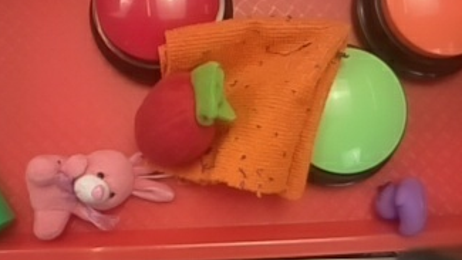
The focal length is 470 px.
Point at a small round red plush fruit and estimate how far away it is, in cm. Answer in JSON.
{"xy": [172, 122], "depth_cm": 23.5}
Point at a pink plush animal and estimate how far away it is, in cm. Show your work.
Location: (80, 191)
Endpoints: (30, 200), (155, 181)
Apparent span = √((155 - 30)² + (200 - 181)²) = 126 px
True span ≈ 7.0 cm
Depth = focal length × true span / apparent span = 470 × 7.0 / 126 = 26.1 cm
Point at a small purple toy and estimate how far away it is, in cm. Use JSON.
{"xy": [403, 202], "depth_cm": 26.5}
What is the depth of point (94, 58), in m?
0.29
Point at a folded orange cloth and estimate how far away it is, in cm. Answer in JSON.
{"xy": [263, 101], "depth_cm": 23.4}
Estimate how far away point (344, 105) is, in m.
0.25
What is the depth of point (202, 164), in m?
0.25
